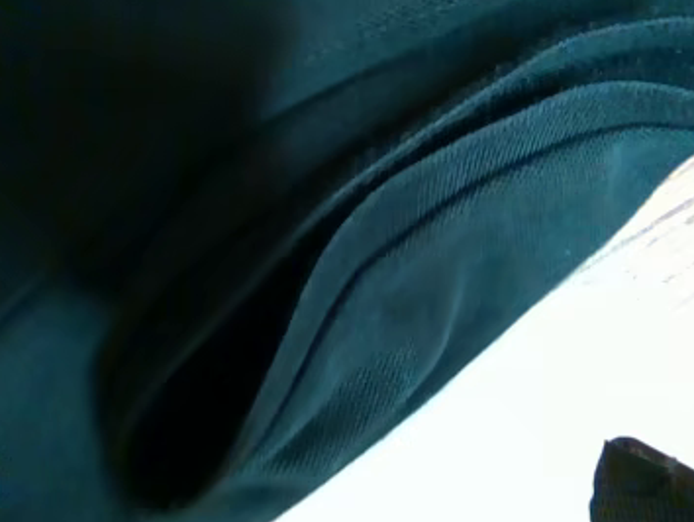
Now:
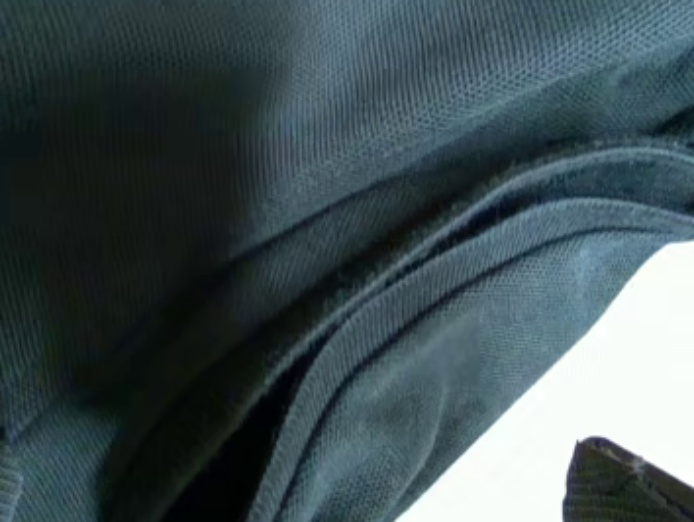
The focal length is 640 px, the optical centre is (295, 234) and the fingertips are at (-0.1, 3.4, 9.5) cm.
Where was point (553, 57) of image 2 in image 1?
out of view
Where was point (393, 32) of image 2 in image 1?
out of view
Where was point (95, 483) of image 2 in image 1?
[90, 368]
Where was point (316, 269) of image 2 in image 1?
[337, 142]
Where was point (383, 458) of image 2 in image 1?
[398, 351]
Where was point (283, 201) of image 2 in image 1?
[306, 64]
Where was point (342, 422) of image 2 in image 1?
[358, 308]
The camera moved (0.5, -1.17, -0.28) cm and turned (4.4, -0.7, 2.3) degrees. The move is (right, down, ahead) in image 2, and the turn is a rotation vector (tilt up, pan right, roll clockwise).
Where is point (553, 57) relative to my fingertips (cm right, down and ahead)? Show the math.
Match in image 1: out of view, so can't triangulate
Depth ≈ 9.7 cm
Right of the camera = (x - centre x) * depth / focal length = (553 - 295) * 9.7 / 640 = 3.9 cm
Down from the camera = (y - centre y) * depth / focal length = (57 - 234) * 9.7 / 640 = -2.7 cm
From the fingertips = (right, down, depth) - fingertips = (3.9, -2.7, 9.7) - (-0.1, 3.4, 9.5) = (4.0, -6.1, 0.2) cm
If I closed now, would that point be between the fingertips? no
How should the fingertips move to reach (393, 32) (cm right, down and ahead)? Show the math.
Match in image 1: out of view, so can't triangulate
Depth ≈ 9.8 cm
Right of the camera = (x - centre x) * depth / focal length = (393 - 295) * 9.8 / 640 = 1.5 cm
Down from the camera = (y - centre y) * depth / focal length = (32 - 234) * 9.8 / 640 = -3.1 cm
From the fingertips = (right, down, depth) - fingertips = (1.5, -3.1, 9.8) - (-0.1, 3.4, 9.5) = (1.6, -6.5, 0.3) cm
If I closed now, would that point be between the fingertips? no
